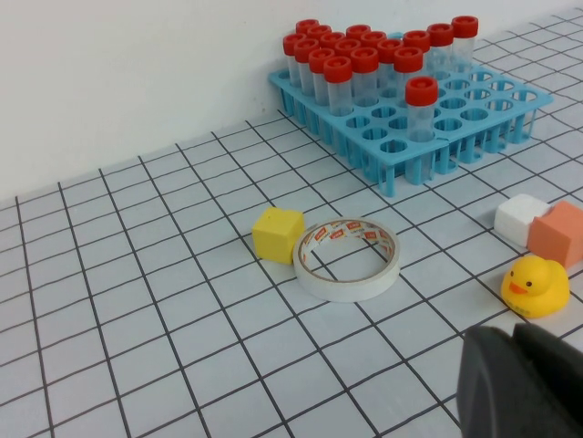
Prompt: Which side of the yellow cube at (278, 228) is the midpoint between the duck at (535, 285) and the yellow cube at (278, 228), right or left?
Response: Right.

Prompt: If the arm picks up objects in order from the left of the image to the right, which does it grab first, the duck at (535, 285) or the tape roll at (361, 289)?
Response: The tape roll.

